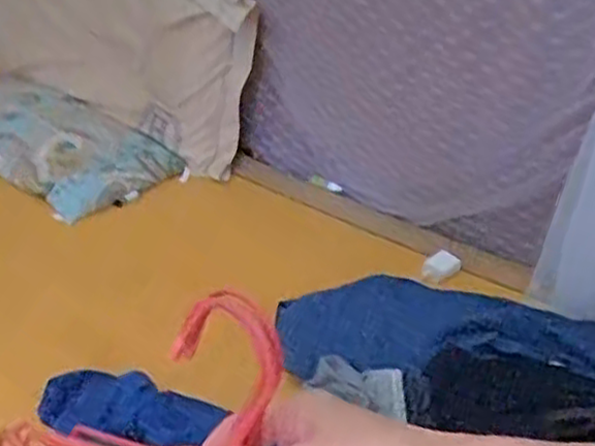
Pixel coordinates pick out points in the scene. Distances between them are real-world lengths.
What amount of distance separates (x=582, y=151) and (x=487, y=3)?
0.863 ft

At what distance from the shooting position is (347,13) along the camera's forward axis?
1.042 meters

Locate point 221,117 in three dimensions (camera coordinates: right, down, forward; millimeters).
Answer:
(-129, -181, 1302)

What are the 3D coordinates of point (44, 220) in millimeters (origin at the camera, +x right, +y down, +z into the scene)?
(-411, -5, 1280)

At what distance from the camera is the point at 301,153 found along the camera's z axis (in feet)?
4.325

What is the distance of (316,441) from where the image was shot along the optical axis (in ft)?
1.107

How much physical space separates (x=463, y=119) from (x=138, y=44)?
62.7 centimetres

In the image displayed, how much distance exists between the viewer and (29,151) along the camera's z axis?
53.73 inches

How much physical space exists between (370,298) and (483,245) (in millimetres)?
260

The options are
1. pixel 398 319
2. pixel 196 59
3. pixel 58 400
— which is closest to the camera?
pixel 58 400

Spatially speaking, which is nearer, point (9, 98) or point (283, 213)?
point (283, 213)

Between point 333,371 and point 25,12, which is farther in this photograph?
point 25,12

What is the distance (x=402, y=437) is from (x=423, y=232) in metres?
0.925

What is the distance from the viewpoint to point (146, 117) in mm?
1371

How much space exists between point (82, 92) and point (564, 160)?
886 mm

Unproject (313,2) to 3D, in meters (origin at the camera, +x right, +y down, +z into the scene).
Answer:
(0.023, -0.322, 1.094)

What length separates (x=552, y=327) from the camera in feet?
3.275

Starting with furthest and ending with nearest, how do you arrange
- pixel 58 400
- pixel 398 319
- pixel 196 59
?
pixel 196 59, pixel 398 319, pixel 58 400

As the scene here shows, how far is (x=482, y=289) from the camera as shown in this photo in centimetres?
118.7

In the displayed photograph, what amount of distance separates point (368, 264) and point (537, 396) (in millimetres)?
357

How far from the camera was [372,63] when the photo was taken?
3.475ft

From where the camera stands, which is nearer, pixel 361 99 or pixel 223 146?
pixel 361 99

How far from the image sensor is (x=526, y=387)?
1.005 meters
